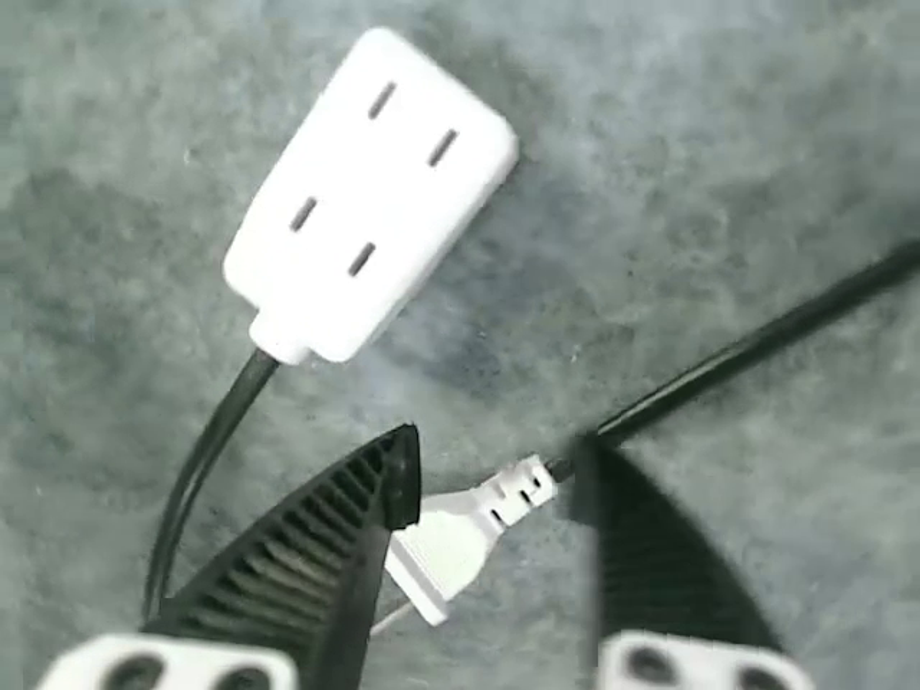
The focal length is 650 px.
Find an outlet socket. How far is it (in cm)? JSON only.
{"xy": [371, 194], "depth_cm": 10.4}
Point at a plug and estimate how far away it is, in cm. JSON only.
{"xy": [447, 544], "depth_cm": 13.3}
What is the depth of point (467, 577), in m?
0.135
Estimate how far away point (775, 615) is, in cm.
13.8
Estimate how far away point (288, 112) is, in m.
0.122
